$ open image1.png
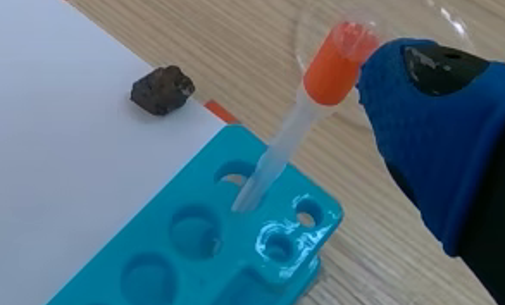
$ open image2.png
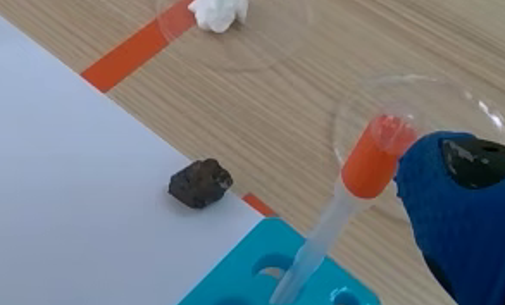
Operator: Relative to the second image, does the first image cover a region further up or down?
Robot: down
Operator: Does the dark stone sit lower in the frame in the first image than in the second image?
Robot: no
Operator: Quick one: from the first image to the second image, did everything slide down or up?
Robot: down
